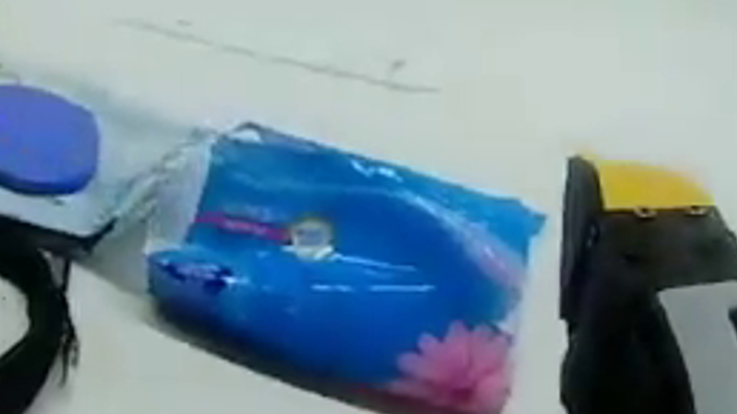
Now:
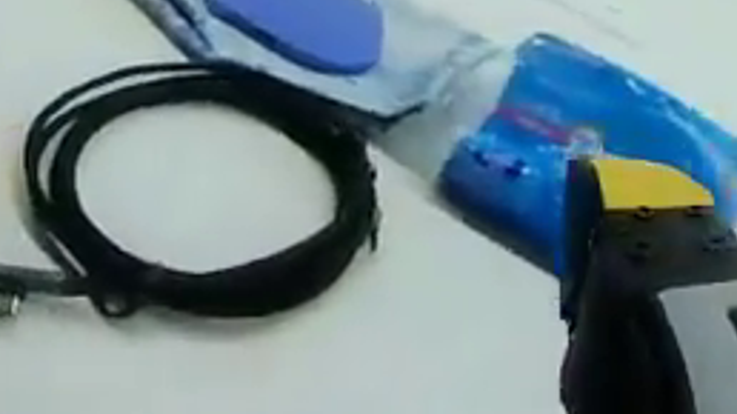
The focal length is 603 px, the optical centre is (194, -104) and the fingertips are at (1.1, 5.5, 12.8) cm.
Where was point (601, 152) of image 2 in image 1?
[327, 246]
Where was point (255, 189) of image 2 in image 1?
out of view
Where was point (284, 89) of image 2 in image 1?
out of view
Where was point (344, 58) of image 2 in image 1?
[50, 177]
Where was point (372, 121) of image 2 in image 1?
[74, 242]
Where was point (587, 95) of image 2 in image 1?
[295, 186]
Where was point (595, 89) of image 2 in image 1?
[305, 178]
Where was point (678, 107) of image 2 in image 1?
[414, 180]
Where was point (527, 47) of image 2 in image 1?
[224, 142]
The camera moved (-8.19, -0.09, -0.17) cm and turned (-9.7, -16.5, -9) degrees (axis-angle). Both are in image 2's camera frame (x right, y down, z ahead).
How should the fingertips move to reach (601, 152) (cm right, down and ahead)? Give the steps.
Same point in image 1: (327, 246)
Lens distortion: too large to triangulate
Depth: about 18.5 cm
Right of the camera: about 16.3 cm
Down from the camera: about 10.3 cm
Offset = (right, down, depth) - fingertips = (16.3, 10.3, 18.5) - (1.1, 5.5, 12.8) = (15.2, 4.8, 5.7) cm
Would closing now pinch that exact spot? no
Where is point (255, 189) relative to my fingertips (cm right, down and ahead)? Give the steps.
Same point in image 1: out of view, so can't triangulate
Depth: about 21.5 cm
Right of the camera: about 2.4 cm
Down from the camera: about 11.5 cm
Offset = (right, down, depth) - fingertips = (2.4, 11.5, 21.5) - (1.1, 5.5, 12.8) = (1.3, 6.0, 8.7) cm
Would closing now pinch that exact spot? no
